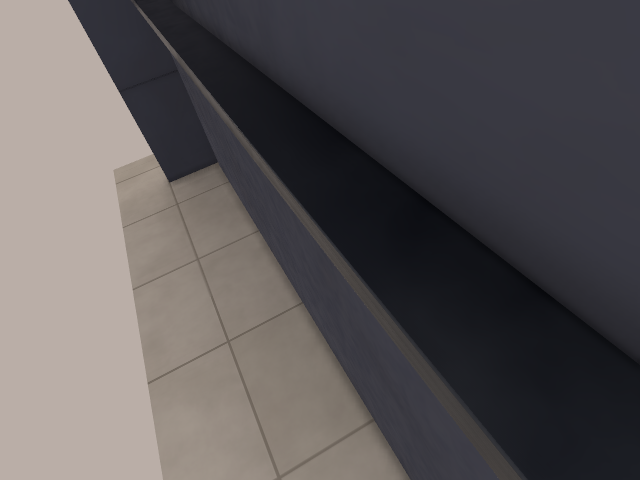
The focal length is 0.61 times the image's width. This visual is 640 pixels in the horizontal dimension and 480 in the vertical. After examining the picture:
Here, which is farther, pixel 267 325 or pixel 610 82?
pixel 267 325

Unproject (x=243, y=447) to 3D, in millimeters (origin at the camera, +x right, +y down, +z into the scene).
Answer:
(-221, 600, 1148)

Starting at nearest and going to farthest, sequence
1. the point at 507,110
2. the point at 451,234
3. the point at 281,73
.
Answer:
the point at 507,110
the point at 451,234
the point at 281,73

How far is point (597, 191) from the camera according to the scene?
0.542 ft

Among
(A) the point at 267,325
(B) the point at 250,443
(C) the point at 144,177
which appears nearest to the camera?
(B) the point at 250,443

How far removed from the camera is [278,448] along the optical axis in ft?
3.696

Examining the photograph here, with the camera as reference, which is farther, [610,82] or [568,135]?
[568,135]

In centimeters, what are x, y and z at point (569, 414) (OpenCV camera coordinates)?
(11.1, 7.8, 17.6)

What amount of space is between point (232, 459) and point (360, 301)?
786 mm

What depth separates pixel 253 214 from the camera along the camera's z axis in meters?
1.717

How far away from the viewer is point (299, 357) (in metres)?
1.322

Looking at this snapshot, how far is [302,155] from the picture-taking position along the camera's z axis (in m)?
0.378

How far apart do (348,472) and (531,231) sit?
104.2 cm

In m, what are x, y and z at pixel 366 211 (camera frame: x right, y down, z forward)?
(0.035, -0.022, 0.302)

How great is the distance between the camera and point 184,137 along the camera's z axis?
2.199m

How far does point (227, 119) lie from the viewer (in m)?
0.492

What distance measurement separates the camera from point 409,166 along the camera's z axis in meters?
0.299

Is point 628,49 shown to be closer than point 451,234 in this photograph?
Yes

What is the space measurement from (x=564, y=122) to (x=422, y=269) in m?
0.115

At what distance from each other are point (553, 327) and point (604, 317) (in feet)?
0.076

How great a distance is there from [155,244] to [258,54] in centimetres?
157.6

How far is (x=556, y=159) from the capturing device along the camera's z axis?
0.177 metres

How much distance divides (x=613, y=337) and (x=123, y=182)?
8.622 ft
